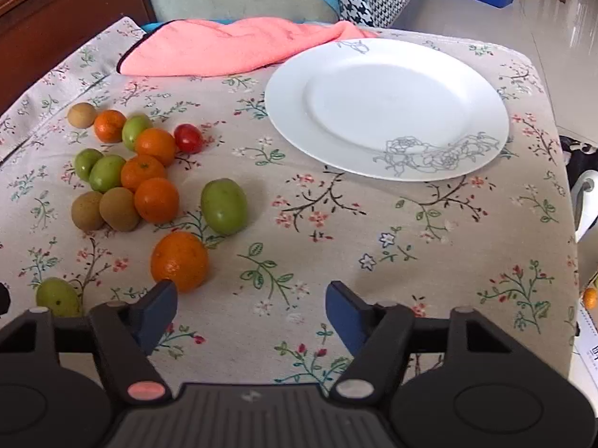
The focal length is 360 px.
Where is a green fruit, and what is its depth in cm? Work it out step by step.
Position in the image: (224, 206)
Edge pixels: (220, 178), (228, 236)
Apparent span = √((228 − 220)² + (236 − 178)²) = 59 px
Real span ≈ 3.4 cm
Distance = focal length × real span ÷ apparent span = 360 × 3.4 ÷ 59 = 20.7 cm
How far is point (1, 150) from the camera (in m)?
0.337
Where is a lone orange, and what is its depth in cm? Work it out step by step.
Position in the image: (179, 259)
Edge pixels: (154, 248), (209, 273)
Apparent span = √((209 − 154)² + (273 − 248)²) = 60 px
Real span ≈ 3.2 cm
Distance = focal length × real span ÷ apparent span = 360 × 3.2 ÷ 60 = 19.2 cm
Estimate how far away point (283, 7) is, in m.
0.439
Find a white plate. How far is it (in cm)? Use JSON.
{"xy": [464, 93], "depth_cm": 25.8}
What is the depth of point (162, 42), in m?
0.377
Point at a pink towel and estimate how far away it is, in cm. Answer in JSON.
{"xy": [226, 45], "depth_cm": 34.9}
